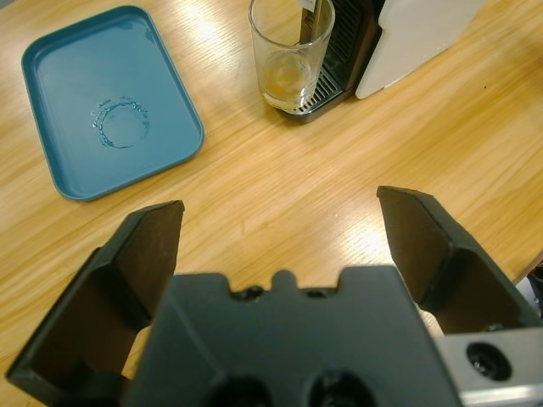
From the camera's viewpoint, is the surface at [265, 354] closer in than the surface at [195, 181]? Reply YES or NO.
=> YES.
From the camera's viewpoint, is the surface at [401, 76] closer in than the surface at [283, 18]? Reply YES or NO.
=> NO.
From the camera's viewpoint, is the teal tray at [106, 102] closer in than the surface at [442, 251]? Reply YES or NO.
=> NO.
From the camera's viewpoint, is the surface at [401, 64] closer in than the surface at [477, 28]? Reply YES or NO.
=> YES.
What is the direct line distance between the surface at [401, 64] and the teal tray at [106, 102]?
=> That's roughly 35.0 cm.
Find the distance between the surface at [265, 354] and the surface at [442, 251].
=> approx 6.2 cm
